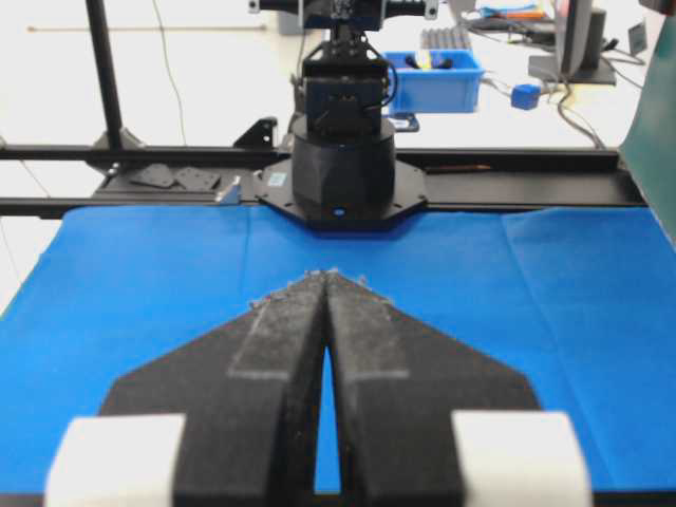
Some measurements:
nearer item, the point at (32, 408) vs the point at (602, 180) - The point at (32, 408)
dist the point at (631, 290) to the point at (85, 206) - 60 cm
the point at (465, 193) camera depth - 82 cm
